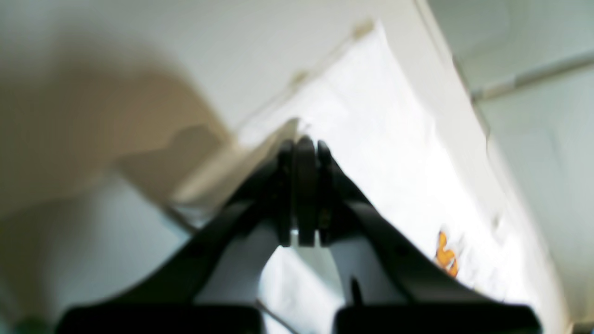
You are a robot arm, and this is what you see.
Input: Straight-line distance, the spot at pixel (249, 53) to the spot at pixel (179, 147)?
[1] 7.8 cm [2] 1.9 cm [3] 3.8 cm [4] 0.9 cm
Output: 1
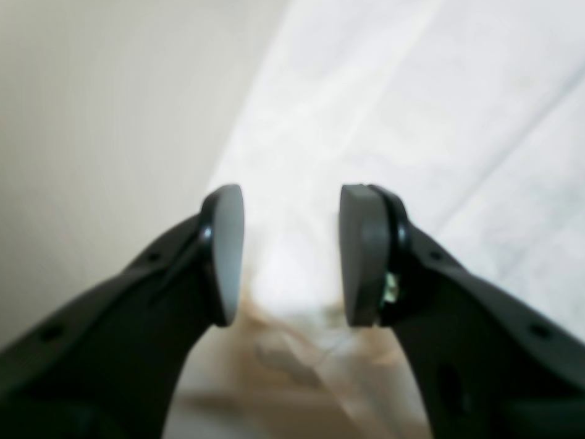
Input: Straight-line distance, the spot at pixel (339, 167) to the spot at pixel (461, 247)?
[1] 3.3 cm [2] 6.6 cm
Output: 2
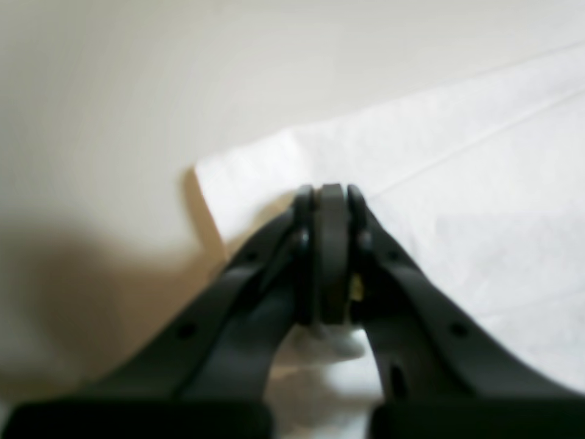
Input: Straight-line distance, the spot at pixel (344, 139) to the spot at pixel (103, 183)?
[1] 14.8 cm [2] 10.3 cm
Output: 2
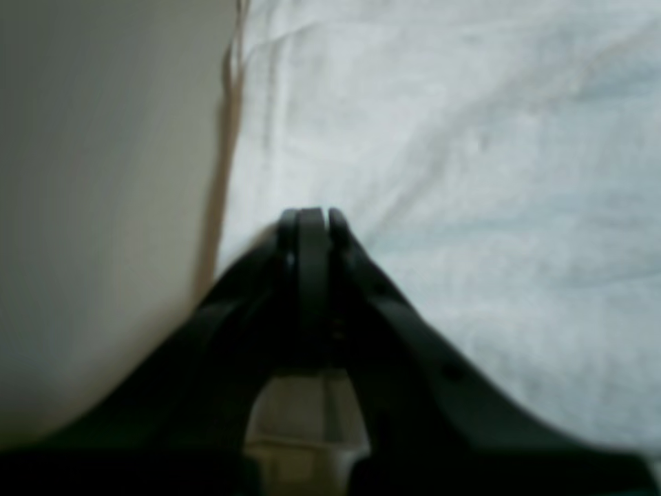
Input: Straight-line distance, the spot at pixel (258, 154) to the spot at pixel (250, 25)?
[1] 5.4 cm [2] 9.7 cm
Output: 1
